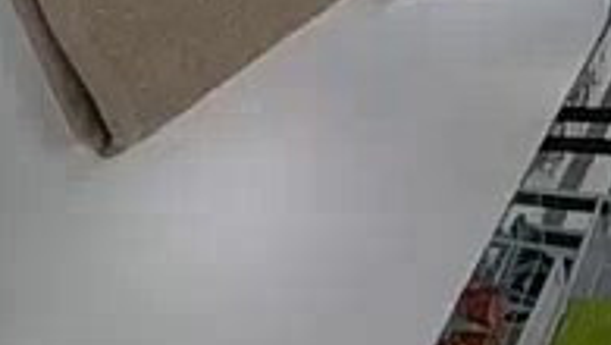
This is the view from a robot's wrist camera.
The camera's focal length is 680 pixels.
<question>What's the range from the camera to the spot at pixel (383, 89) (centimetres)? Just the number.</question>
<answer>54.3</answer>
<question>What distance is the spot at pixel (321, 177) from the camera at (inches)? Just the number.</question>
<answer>18.9</answer>
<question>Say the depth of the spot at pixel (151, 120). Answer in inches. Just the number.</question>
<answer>13.0</answer>
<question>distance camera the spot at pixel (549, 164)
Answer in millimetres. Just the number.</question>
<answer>3851</answer>
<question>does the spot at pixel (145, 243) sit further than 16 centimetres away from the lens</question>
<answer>Yes</answer>
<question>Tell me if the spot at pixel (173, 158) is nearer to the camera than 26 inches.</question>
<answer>Yes</answer>
